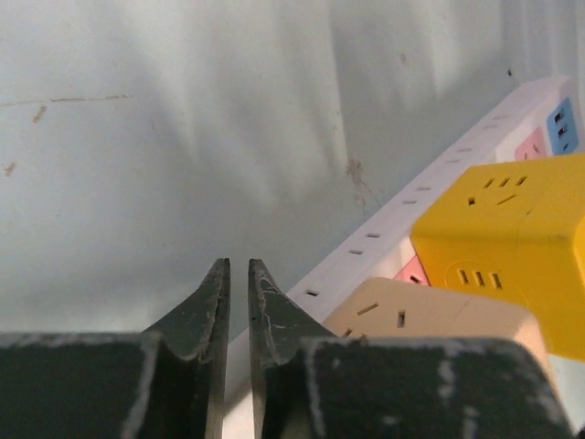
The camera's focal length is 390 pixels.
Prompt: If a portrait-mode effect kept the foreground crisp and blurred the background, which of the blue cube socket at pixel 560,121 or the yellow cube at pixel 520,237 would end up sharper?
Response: the yellow cube

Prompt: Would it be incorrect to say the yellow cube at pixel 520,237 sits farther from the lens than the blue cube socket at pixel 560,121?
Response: yes

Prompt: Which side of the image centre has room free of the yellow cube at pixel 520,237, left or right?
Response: left

